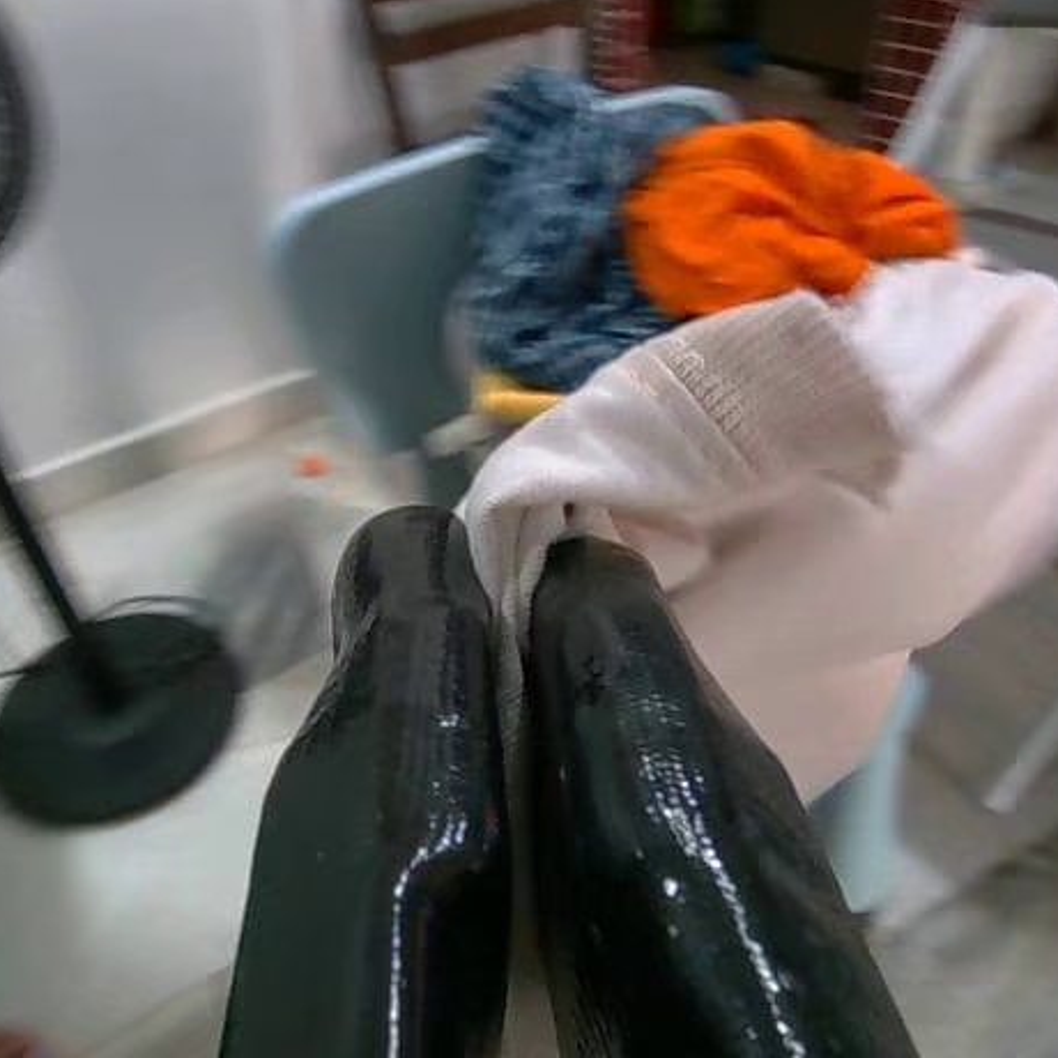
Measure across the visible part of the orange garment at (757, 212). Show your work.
Actual span ≈ 15.3 cm
Opposite edges: (626, 233), (929, 186)
Span in pixels = √((929 - 626)² + (233 - 186)²) = 307 px
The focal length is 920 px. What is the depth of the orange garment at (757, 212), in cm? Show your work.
Distance = focal length · actual span / span in pixels = 920 · 15.3 / 307 = 45.9 cm
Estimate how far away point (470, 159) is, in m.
0.607
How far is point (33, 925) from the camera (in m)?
0.900
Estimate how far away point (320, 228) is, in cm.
58.0
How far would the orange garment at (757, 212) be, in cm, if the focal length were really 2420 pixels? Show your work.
Distance = focal length · actual span / span in pixels = 2420 · 15.3 / 307 = 120.6 cm
